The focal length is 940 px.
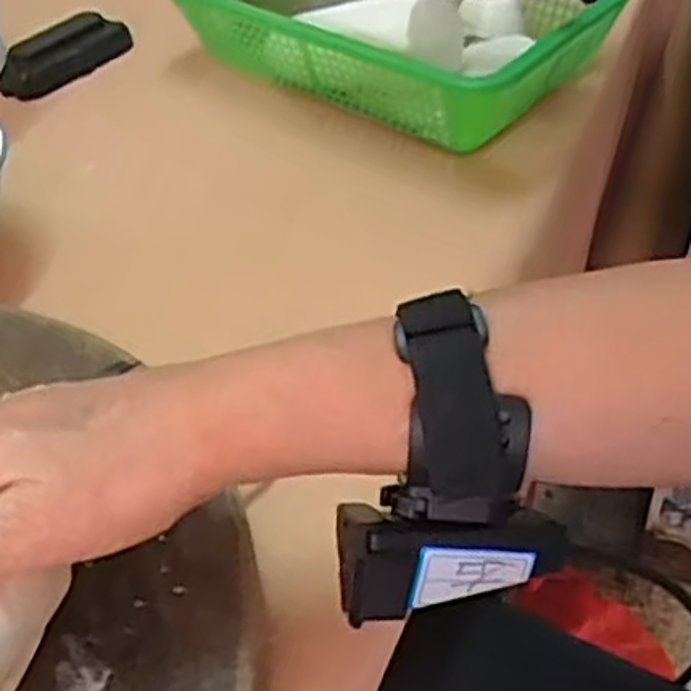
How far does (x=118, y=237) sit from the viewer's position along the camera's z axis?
0.626 meters

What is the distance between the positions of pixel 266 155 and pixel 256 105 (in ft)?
0.172

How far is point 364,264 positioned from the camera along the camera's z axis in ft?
1.985

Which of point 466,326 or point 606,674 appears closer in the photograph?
point 466,326

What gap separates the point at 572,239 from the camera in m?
0.599

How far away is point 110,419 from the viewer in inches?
11.11

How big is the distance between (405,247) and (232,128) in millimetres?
136

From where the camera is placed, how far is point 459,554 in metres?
0.309

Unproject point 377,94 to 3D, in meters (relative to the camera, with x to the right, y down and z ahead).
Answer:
(0.020, -0.159, 0.588)

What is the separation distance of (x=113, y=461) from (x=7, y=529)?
0.111ft

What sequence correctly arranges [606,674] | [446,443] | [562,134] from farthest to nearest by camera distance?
[562,134], [606,674], [446,443]

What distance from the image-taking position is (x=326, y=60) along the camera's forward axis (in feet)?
1.936

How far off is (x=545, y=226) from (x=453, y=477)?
34.4 centimetres

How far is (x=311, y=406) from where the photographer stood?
27.7cm

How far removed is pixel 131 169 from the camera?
1.999 feet

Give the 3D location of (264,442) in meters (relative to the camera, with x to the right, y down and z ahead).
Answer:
(-0.024, 0.029, 0.279)

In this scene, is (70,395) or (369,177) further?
(369,177)

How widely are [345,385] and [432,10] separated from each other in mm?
381

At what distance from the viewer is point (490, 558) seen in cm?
31.1

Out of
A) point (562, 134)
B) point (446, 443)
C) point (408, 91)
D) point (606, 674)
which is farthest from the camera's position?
point (562, 134)

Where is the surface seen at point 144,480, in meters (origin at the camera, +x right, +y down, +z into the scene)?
(-0.059, 0.039, 0.274)

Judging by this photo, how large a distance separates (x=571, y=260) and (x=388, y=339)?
0.343 meters

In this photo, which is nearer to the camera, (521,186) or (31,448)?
(31,448)
